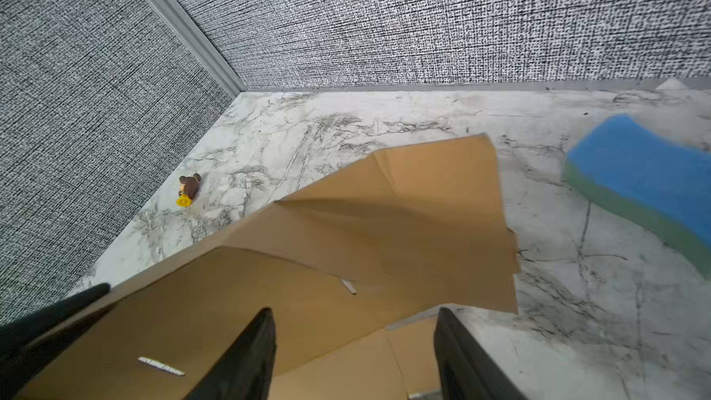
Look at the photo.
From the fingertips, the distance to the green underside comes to 24 centimeters.
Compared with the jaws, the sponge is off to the right.
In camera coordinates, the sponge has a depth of 18 centimeters.
